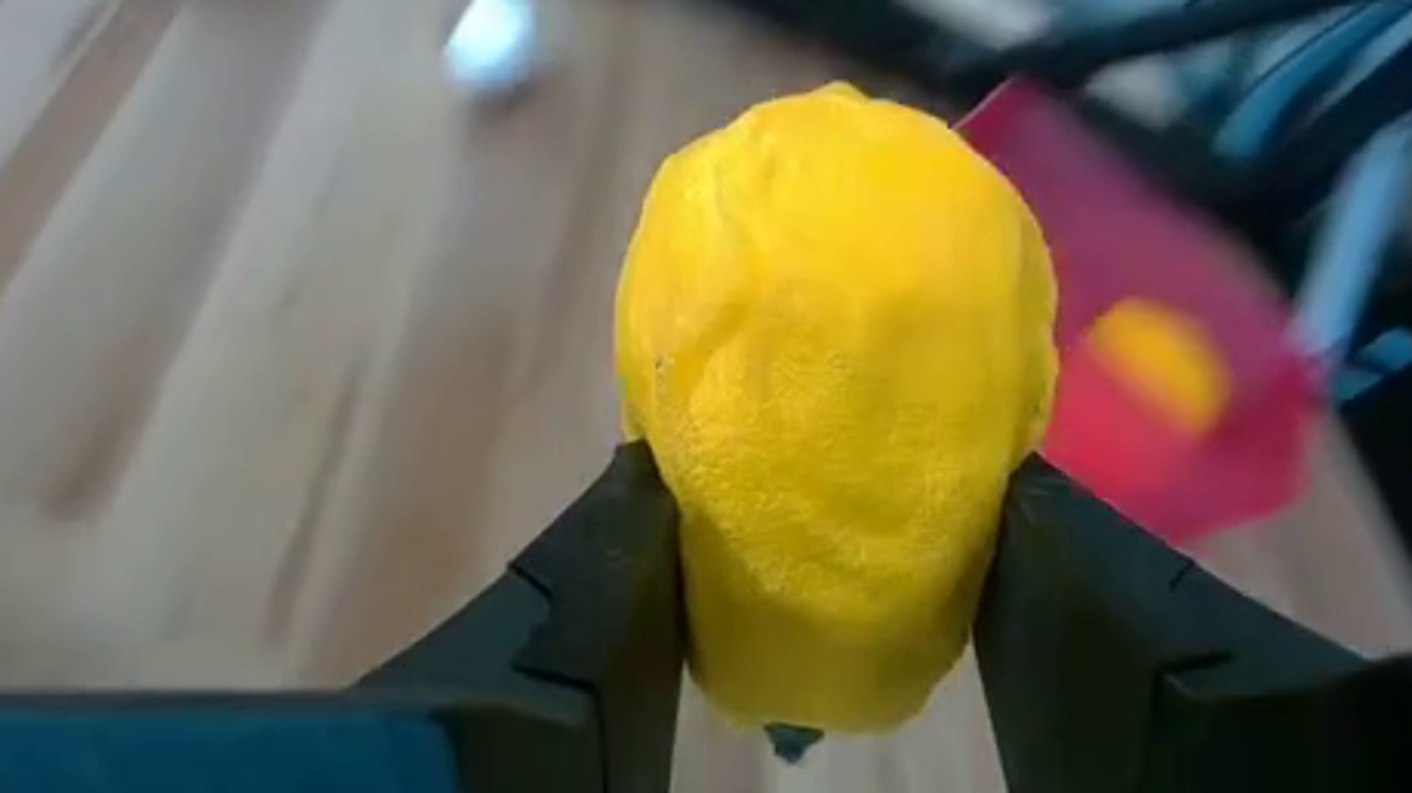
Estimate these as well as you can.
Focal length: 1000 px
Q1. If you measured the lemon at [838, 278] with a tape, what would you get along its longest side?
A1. 6.4 centimeters

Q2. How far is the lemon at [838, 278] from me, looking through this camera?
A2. 8.7 centimeters

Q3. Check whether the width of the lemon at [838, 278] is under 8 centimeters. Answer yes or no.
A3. Yes

